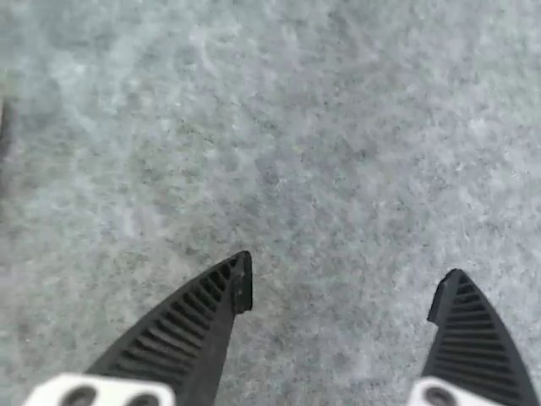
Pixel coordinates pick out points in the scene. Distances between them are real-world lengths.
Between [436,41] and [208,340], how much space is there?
0.467 feet

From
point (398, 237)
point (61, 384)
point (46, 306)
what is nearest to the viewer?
point (61, 384)

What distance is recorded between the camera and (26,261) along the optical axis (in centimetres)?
12.9

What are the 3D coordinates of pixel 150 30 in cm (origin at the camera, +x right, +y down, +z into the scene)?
(-4.1, -6.0, 13.7)

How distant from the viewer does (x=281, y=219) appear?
142 millimetres

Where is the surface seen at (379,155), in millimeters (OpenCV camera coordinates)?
(44, -17, 150)

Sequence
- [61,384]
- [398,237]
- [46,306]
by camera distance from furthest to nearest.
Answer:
[398,237], [46,306], [61,384]

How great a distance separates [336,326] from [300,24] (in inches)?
4.51

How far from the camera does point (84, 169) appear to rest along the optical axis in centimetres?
13.2

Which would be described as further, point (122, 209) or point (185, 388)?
point (122, 209)

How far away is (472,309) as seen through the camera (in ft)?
0.33

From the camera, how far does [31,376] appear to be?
127mm

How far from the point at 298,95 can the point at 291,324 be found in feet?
0.28

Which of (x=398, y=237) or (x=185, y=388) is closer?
(x=185, y=388)

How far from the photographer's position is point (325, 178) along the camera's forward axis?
0.15 m

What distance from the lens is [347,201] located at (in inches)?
5.77

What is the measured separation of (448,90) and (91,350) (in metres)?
0.17

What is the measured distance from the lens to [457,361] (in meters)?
0.08

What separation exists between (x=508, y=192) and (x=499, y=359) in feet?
0.31

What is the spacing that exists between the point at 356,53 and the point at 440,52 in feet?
0.12

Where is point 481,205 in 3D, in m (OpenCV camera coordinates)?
(0.087, 0.002, 0.155)

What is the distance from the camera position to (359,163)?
148 millimetres
